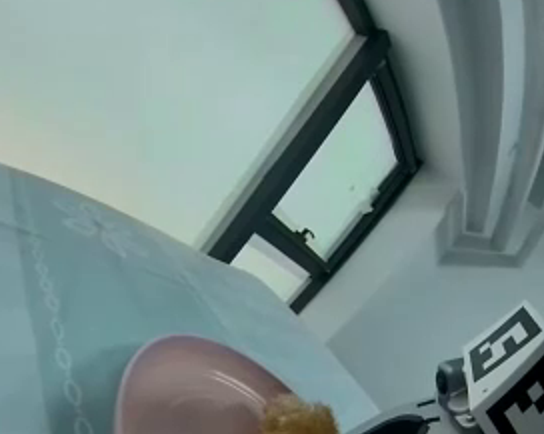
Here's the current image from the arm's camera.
How far from the camera would you say the point at (x=83, y=433) is in cm? Answer in a sentence. -> The depth at the point at (x=83, y=433) is 10.6 centimeters.
Tell me the distance from the viewpoint to the point at (x=415, y=319). (Unit: cm) Answer in a sentence. -> Measured from the camera, the point at (x=415, y=319) is 161.7 centimeters away.
Depth reading at the point at (x=109, y=131) in cm? Answer in a sentence. -> Along the camera's viewing axis, the point at (x=109, y=131) is 78.0 centimeters out.
How far off is the point at (x=141, y=45) from whoever took this picture in cm? Answer in a sentence. -> The distance from the camera to the point at (x=141, y=45) comes out to 75.1 centimeters.
Please report the distance between the lens and the point at (x=417, y=339). (Unit: cm) Answer in a sentence. -> The z-distance from the camera to the point at (x=417, y=339) is 160.9 centimeters.
